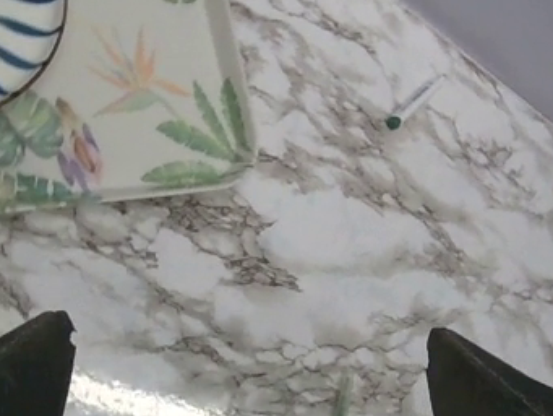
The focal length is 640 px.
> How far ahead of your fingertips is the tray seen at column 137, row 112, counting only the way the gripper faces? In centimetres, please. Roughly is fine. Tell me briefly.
Estimated 28 cm.
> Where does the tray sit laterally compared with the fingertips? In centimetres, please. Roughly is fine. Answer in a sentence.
I'd say 9 cm to the left.
